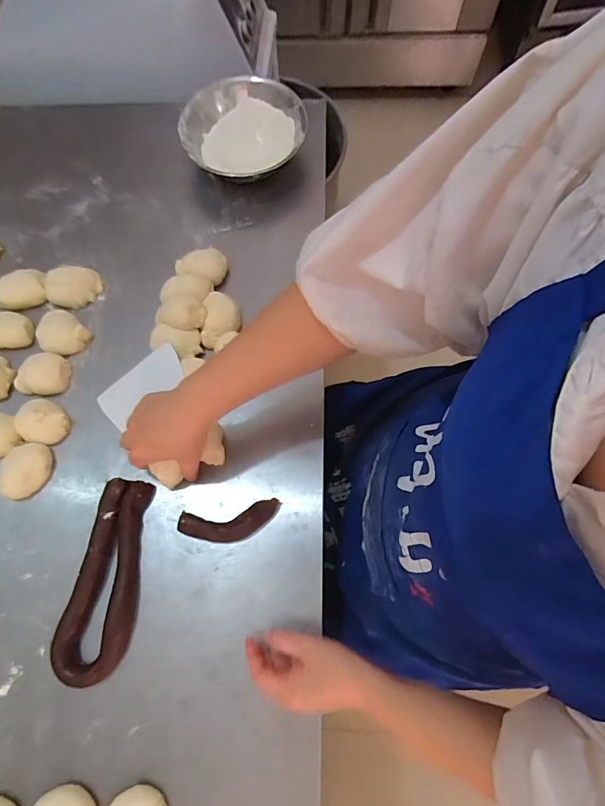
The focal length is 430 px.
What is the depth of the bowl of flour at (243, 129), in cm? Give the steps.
Opposite edges: (178, 127), (307, 127)
True span: about 20.3 cm
Span in pixels = 307 - 178 = 129 px
Distance = focal length * true span / span in pixels = 430 * 20.3 / 129 = 67.7 cm
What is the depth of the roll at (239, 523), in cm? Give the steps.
Opposite edges: (176, 525), (280, 508)
True span: about 13.2 cm
Span in pixels = sqrt((280 - 176)^2 + (525 - 508)^2) = 105 px
Distance = focal length * true span / span in pixels = 430 * 13.2 / 105 = 54.1 cm
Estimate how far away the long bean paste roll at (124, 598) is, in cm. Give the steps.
Opposite edges: (145, 482), (75, 688)
True span: about 26.9 cm
Span in pixels = sqrt((145 - 75)^2 + (688 - 482)^2) = 218 px
Distance = focal length * true span / span in pixels = 430 * 26.9 / 218 = 53.1 cm
